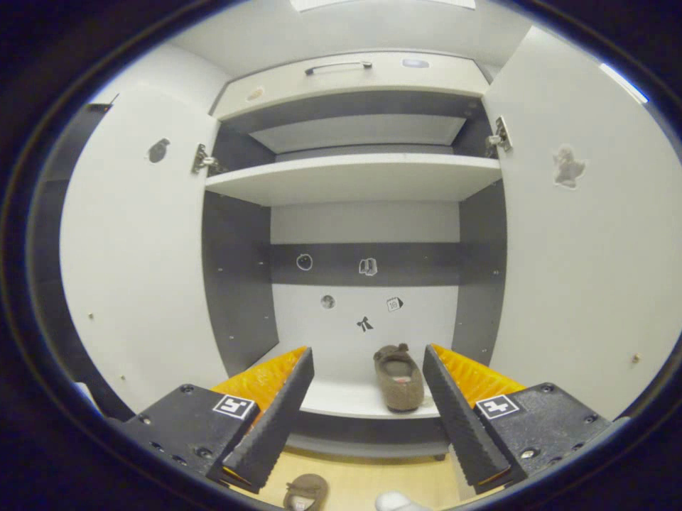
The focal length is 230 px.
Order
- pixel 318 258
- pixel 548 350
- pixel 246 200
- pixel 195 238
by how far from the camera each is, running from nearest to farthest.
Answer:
pixel 548 350 → pixel 195 238 → pixel 246 200 → pixel 318 258

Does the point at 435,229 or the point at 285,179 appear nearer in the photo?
the point at 285,179

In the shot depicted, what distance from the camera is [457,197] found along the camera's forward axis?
1.473ft

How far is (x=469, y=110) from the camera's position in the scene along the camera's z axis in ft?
0.904

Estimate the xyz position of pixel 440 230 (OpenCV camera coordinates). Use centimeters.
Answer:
(24.8, -7.3, 52.6)

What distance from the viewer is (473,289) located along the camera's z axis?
1.334 ft

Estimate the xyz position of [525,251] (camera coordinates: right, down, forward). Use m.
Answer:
(0.216, -0.007, 0.203)

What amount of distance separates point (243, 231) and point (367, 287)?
334 millimetres

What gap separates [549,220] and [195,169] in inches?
18.69

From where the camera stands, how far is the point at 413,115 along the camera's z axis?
1.111 feet

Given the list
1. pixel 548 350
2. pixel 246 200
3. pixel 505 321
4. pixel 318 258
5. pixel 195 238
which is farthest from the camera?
pixel 318 258

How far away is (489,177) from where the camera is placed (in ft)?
0.912

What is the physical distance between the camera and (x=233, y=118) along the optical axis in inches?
12.14

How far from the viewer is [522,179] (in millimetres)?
187

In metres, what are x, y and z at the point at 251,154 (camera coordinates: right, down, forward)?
(-0.211, -0.261, 0.445)

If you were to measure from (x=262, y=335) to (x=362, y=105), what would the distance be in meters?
0.612

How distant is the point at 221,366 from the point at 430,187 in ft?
1.791

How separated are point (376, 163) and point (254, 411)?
0.306 metres

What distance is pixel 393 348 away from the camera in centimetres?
43.9

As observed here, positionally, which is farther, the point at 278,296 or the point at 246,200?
the point at 278,296

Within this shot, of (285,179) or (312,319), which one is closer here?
(285,179)

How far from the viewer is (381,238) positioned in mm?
555

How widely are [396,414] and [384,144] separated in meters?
0.673
